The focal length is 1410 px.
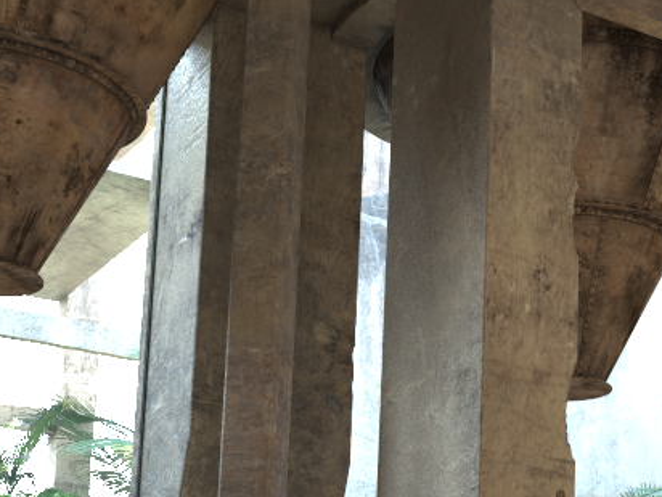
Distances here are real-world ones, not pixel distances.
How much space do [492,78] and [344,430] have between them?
3871mm

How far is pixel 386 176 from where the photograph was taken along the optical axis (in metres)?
52.2

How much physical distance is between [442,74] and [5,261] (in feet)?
9.76

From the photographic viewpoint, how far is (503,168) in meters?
7.83

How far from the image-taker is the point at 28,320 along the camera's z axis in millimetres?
47227

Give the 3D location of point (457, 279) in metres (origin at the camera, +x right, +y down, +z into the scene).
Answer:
(0.69, 0.17, 7.83)

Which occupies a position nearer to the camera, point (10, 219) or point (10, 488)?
point (10, 219)

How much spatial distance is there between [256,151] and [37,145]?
1379mm

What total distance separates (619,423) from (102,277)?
21.5m

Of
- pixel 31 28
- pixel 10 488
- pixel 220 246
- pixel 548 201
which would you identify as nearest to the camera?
pixel 548 201

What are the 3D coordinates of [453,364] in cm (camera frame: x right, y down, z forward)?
(67, 63, 768)

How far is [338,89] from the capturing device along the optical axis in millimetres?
11801

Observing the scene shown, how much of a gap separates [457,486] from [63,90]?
12.0 ft

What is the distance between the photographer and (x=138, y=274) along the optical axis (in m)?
25.9

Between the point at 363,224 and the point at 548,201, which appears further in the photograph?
the point at 363,224

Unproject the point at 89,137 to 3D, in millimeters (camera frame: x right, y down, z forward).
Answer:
(-1538, -682, 9421)

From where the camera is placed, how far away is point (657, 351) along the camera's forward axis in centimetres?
6026

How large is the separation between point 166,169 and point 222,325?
1.71 m

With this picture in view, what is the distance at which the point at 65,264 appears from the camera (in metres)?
53.0

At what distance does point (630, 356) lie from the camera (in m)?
59.9

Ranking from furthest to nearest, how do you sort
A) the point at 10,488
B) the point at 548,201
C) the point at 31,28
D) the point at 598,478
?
the point at 598,478 > the point at 10,488 > the point at 31,28 > the point at 548,201

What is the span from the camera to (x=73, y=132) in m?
9.30

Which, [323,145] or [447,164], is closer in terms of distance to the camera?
[447,164]
